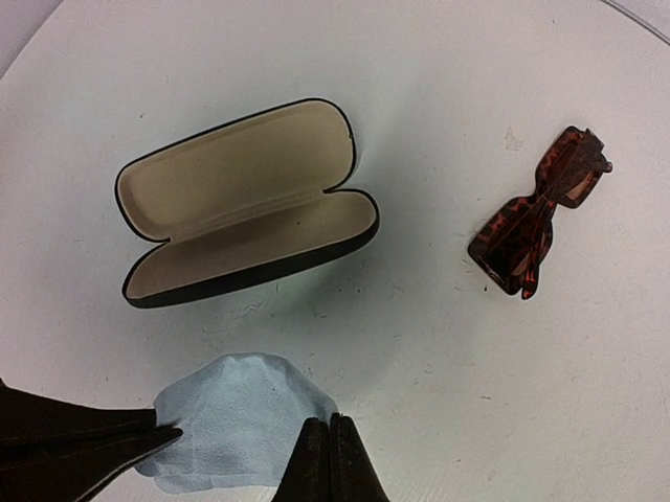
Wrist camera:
1. What's the distance between point x=209, y=334 and point x=421, y=377 in centimetres? Spell it out.
Fourteen centimetres.
2. Tell me how far it is between point x=520, y=170 and point x=483, y=202. [centimetres] Spell it out.
Four centimetres.
3. how far is point x=310, y=374 from point x=336, y=267 in real life
[centimetres] Spell it out.
Seven centimetres.
4. How far away from the viewer does point x=520, y=170 sit in centimetres? Spell it out.
Twenty-three centimetres.
